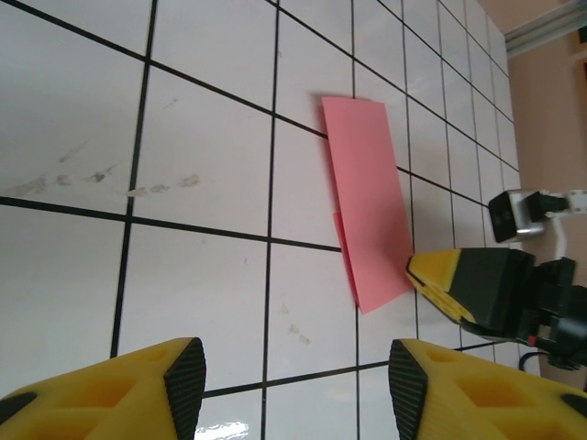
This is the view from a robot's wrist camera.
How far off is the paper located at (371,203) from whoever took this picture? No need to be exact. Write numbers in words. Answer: Three hundred fifty-three millimetres.
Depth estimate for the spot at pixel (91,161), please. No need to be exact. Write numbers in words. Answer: One hundred ninety-four millimetres.
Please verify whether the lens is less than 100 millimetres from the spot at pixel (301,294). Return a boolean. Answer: False
